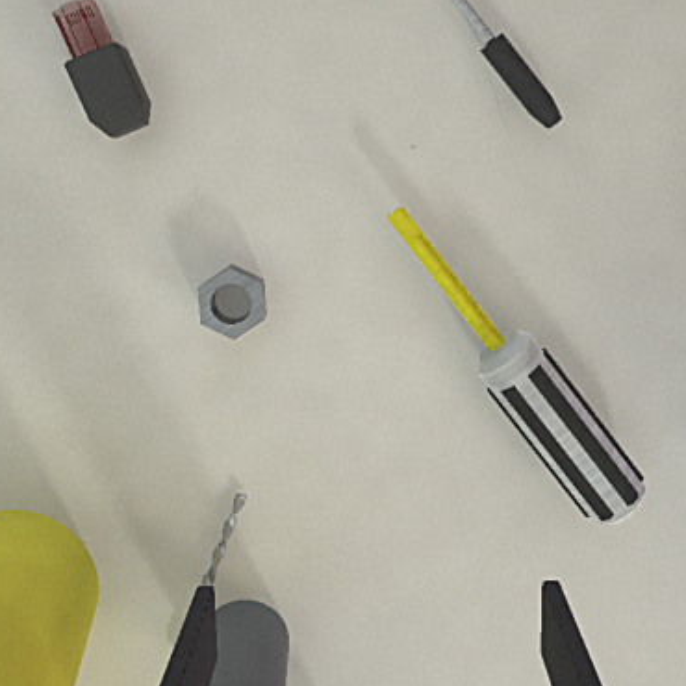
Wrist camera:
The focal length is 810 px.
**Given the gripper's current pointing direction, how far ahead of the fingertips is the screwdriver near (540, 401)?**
~95 mm

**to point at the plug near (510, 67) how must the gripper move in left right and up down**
right: 41 mm, then up: 108 mm

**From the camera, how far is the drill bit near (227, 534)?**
~261 mm

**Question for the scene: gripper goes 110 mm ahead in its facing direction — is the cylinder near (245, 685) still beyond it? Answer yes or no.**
no

